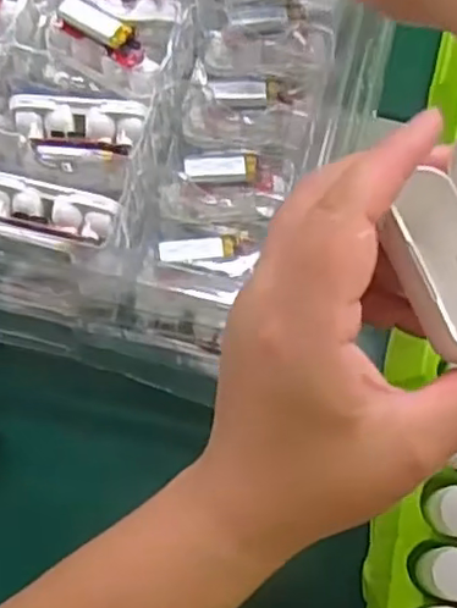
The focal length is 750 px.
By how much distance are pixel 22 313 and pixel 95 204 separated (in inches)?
2.78

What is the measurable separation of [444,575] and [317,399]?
5.63 inches

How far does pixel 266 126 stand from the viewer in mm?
382

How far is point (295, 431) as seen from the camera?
228 mm

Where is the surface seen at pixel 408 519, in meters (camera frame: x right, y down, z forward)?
(0.084, 0.101, 0.334)

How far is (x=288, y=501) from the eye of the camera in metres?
0.235

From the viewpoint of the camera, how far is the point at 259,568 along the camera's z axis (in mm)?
263

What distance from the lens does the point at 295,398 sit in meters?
0.227

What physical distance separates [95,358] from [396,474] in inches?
7.72

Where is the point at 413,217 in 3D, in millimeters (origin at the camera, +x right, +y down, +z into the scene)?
(66, -29, 276)

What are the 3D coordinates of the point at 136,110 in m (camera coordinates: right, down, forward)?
(-0.041, -0.084, 0.353)

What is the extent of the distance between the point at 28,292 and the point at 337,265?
181mm

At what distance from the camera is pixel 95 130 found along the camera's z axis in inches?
13.83

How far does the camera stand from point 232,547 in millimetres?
252

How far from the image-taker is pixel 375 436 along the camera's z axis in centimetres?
23.0

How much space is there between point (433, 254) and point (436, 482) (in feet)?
0.420

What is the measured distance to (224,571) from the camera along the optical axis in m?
0.257
